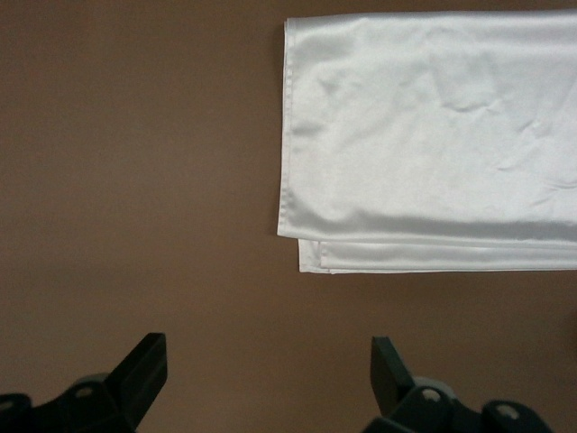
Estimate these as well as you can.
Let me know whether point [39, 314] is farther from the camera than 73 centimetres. no
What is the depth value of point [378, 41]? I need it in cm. about 48.4 centimetres
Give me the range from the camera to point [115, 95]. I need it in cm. about 51.1 centimetres
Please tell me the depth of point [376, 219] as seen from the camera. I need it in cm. about 50.4 centimetres
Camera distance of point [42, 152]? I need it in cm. about 52.1 centimetres
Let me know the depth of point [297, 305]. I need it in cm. about 52.6 centimetres
